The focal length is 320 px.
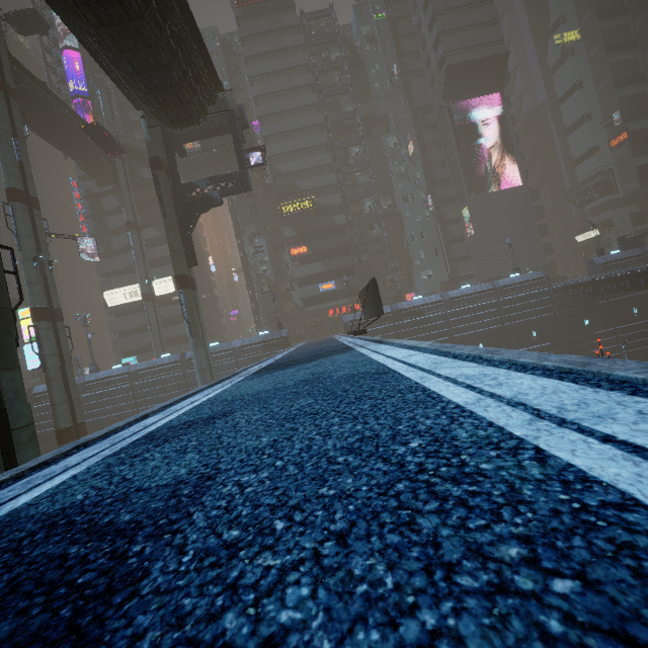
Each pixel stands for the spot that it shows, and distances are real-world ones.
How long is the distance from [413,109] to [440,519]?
63.3 m

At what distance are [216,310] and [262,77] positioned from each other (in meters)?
37.9

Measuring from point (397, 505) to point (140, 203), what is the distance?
5903cm

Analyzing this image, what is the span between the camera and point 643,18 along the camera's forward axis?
5959cm

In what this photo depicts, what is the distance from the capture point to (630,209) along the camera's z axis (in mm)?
56312

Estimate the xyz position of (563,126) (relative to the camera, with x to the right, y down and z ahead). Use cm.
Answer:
(4548, -3759, 6153)

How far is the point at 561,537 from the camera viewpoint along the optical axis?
0.79 m

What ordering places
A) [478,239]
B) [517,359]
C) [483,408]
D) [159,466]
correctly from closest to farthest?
1. [483,408]
2. [159,466]
3. [517,359]
4. [478,239]

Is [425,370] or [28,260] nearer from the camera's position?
[425,370]

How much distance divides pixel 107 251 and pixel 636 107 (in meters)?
88.4

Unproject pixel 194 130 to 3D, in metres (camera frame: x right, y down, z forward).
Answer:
(-10.89, -16.35, 27.33)

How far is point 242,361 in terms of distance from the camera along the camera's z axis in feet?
119

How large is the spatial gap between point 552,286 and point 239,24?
55.9 metres

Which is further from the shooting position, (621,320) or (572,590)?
(621,320)

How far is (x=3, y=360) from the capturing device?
948 cm

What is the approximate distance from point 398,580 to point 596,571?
417 millimetres

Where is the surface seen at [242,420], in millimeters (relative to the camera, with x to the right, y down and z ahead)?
(-743, 882, 2955)

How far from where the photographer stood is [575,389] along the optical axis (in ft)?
6.10

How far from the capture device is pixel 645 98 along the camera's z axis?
54250 millimetres

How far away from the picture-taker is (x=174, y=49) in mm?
16531

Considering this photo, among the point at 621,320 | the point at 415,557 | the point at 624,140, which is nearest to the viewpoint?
the point at 415,557

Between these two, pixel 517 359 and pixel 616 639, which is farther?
pixel 517 359

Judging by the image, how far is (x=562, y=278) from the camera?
154 ft
